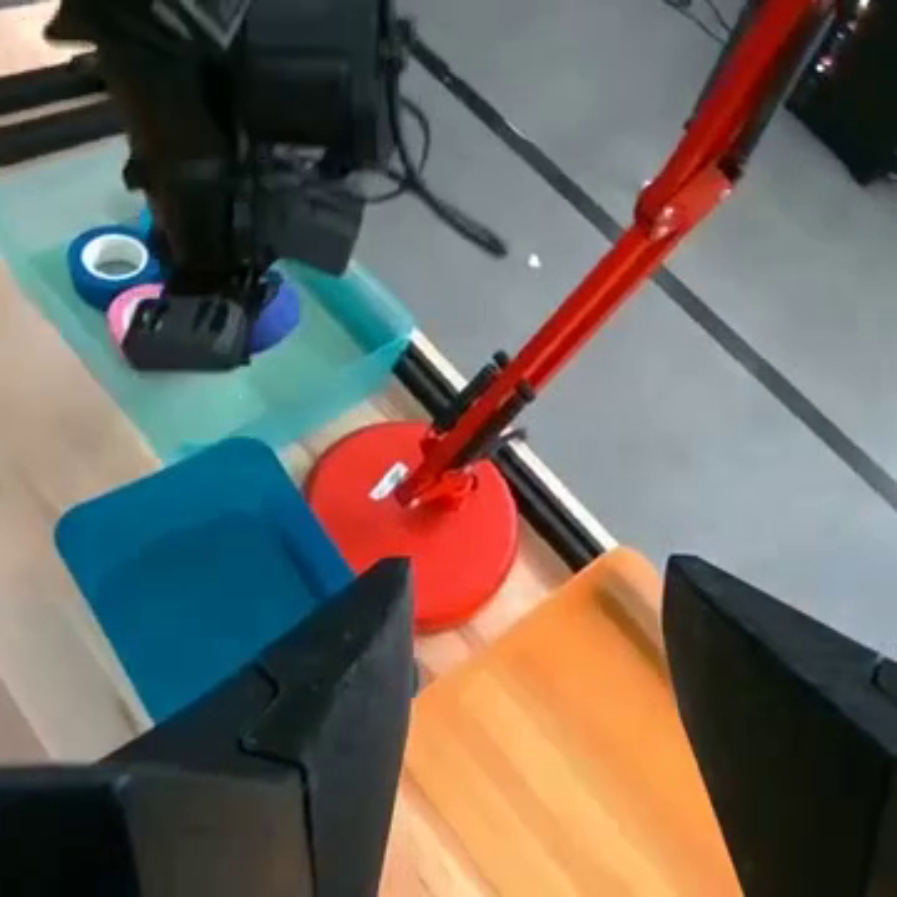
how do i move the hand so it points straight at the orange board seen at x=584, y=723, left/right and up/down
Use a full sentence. Aligning the claw with the orange board seen at x=584, y=723 in the end effector's frame takes 5.6 centimetres to the right and 28.1 centimetres down.
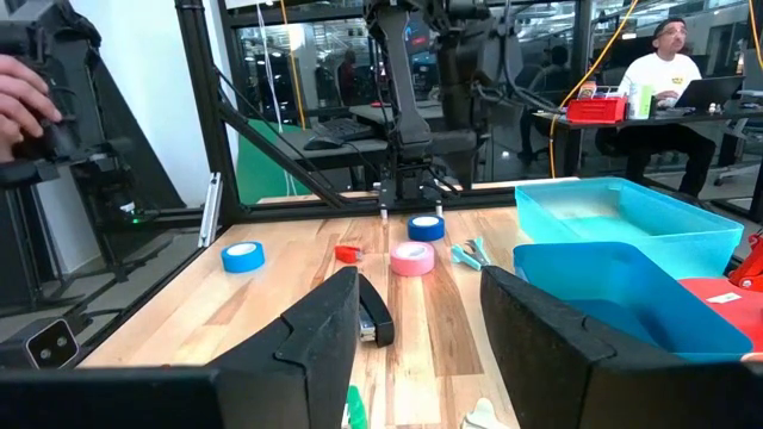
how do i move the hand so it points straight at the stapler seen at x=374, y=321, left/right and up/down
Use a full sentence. Aligning the claw with the stapler seen at x=374, y=321 in the end effector's frame takes 2.6 centimetres to the left and 17.7 centimetres down.
